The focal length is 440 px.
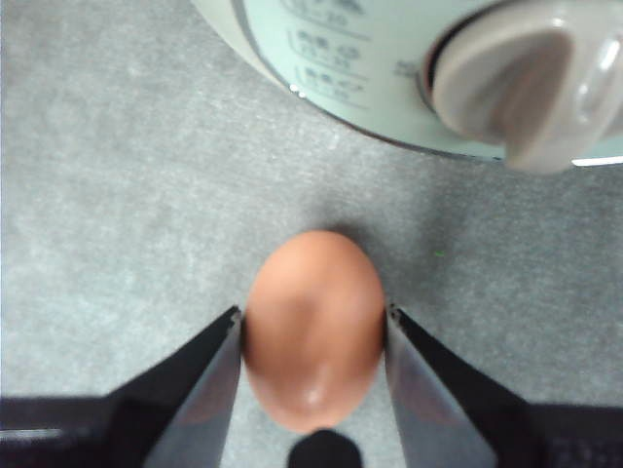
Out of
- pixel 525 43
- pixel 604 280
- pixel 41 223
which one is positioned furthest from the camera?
pixel 41 223

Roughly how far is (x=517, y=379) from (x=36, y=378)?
0.168 meters

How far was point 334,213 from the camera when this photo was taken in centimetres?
15.8

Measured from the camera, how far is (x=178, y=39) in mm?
176

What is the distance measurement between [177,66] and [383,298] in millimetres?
122

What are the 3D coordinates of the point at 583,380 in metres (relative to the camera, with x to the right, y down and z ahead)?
(0.085, 0.047, 0.141)

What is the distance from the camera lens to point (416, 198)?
6.14 inches

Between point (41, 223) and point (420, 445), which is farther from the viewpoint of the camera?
point (41, 223)

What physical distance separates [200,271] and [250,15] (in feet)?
0.318

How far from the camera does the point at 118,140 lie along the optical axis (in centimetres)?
17.2

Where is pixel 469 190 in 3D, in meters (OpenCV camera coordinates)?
(0.053, -0.015, 0.154)

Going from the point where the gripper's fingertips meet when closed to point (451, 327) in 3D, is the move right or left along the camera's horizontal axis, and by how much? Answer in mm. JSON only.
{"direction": "right", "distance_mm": 44}

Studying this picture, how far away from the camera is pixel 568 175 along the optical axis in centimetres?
15.1

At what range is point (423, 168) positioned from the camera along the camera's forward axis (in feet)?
0.516

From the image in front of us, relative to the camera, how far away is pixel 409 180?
157 millimetres

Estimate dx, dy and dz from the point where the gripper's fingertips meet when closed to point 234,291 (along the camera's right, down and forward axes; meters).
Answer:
(-0.030, -0.005, 0.024)

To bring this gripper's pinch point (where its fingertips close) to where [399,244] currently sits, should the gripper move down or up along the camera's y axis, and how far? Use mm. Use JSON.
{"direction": "up", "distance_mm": 22}

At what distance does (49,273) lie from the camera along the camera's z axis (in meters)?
0.166

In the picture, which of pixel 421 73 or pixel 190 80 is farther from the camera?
pixel 190 80

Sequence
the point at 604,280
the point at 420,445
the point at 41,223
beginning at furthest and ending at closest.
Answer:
the point at 41,223
the point at 604,280
the point at 420,445

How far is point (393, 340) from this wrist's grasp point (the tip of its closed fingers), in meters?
0.028

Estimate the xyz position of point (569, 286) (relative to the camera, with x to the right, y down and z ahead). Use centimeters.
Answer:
(8.3, 1.8, 14.6)

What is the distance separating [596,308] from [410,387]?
8.1 cm

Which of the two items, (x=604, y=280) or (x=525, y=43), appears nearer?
(x=525, y=43)

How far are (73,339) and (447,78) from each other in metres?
0.156

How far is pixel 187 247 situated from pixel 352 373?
8.2 cm

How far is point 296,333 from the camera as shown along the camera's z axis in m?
0.110
